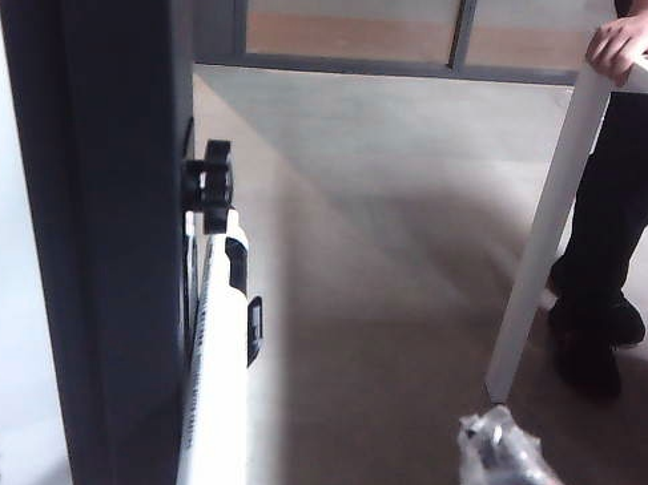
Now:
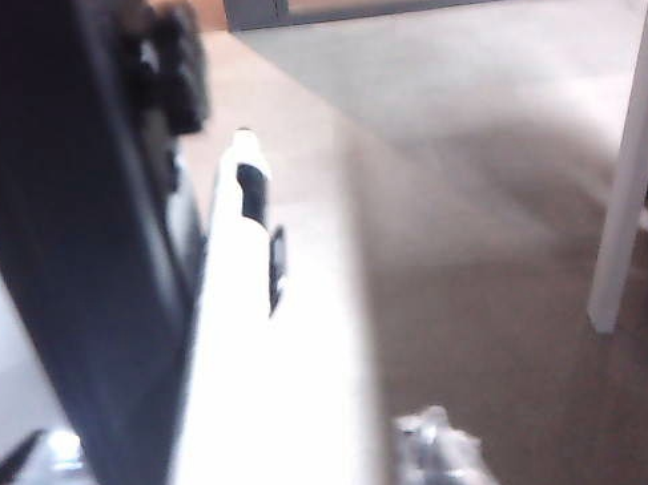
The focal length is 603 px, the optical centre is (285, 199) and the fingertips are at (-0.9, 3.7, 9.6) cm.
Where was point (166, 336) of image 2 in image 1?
[174, 372]
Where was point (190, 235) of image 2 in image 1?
[194, 299]
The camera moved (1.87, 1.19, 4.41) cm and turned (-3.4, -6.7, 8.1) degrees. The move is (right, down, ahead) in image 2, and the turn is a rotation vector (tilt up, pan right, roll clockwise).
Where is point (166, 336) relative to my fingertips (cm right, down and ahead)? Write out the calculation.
Same point in image 1: (174, 372)
Lens distortion: small
Corrected for the turn = (174, 372) rotated by (3.4, 6.7, -8.1) degrees = (269, 341)
Disparity in x = 269 - 166 = 103 px
Pixels from centre = 269 - 285 = -16 px
Depth = (focal length * move right - pixels from centre * move ahead) / disparity = (603 * 1.87 - (-16) * 4.41) / 103 = (1127.61 - (-70.56)) / 103 = 1198.17 / 103 = 11.6 cm
Right of the camera = (x - centre x) * depth / focal length = (166 - 285) * 11.6 / 603 = -2.3 cm
Down from the camera = (y - centre y) * depth / focal length = (336 - 199) * 11.6 / 603 = 2.6 cm
Offset = (right, down, depth) - fingertips = (-2.3, 2.6, 11.6) - (-0.9, 3.7, 9.6) = (-1.4, -1.1, 2.0) cm
Between the fingers? no
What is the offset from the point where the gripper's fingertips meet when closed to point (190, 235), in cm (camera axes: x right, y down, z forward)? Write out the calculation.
Same point in image 1: (194, 299)
Lens distortion: small
Corrected for the turn = (194, 299) rotated by (3.4, 6.7, -8.1) degrees = (278, 269)
Disparity in x = 278 - 190 = 88 px
Pixels from centre = 278 - 285 = -7 px
Depth = (focal length * move right - pixels from centre * move ahead) / disparity = (603 * 1.87 - (-7) * 4.41) / 88 = (1127.61 - (-30.87)) / 88 = 1158.48 / 88 = 13.2 cm
Right of the camera = (x - centre x) * depth / focal length = (190 - 285) * 13.2 / 603 = -2.1 cm
Down from the camera = (y - centre y) * depth / focal length = (235 - 199) * 13.2 / 603 = 0.8 cm
Offset = (right, down, depth) - fingertips = (-2.1, 0.8, 13.2) - (-0.9, 3.7, 9.6) = (-1.2, -2.9, 3.6) cm
Between the fingers? no
